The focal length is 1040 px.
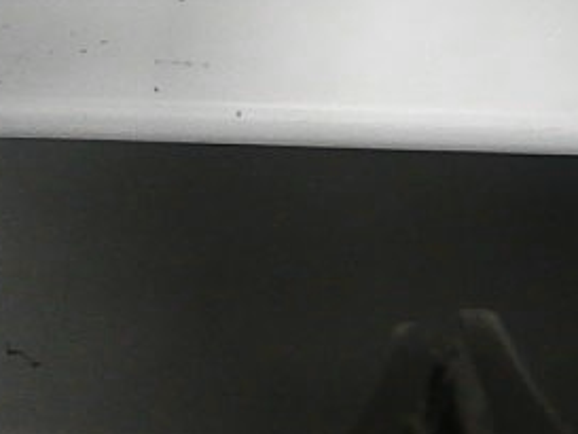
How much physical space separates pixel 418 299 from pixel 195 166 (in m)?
0.276

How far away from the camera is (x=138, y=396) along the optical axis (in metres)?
1.090

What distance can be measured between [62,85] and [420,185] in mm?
720

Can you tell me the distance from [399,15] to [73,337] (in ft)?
2.634

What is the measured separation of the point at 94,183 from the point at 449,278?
0.392 metres

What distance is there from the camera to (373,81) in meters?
0.376

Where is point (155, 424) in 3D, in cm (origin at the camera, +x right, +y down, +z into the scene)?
(-12.7, 20.1, 107.9)

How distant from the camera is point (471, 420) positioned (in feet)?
0.292

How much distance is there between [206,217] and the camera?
1121mm

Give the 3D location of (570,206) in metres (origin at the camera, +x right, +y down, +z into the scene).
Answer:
(0.291, -0.009, 1.061)

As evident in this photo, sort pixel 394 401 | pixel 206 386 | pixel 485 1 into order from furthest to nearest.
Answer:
pixel 206 386
pixel 485 1
pixel 394 401

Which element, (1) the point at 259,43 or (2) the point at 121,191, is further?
(2) the point at 121,191

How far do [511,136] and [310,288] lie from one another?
0.727 meters

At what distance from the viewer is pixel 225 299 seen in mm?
1097

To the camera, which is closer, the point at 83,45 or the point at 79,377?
the point at 83,45

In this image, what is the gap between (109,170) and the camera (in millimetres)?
1139

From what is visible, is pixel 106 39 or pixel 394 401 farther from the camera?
pixel 106 39

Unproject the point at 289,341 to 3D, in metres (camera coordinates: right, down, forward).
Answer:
(0.001, 0.125, 1.075)

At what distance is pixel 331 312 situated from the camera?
3.524 feet

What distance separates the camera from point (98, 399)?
43.19 inches

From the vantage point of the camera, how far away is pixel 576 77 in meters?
0.363

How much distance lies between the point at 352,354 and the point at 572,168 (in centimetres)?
29.4

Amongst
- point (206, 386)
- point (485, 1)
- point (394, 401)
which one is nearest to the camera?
point (394, 401)
